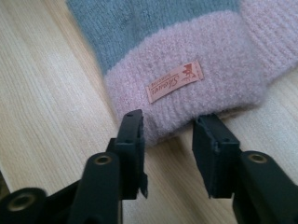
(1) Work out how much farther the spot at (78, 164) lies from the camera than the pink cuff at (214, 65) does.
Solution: 22 mm.
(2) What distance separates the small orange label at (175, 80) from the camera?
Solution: 109 mm.
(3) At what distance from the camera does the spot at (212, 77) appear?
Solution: 104 mm.
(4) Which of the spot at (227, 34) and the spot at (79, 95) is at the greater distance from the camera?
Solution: The spot at (79, 95).
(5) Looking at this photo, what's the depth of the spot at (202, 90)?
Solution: 104 mm.
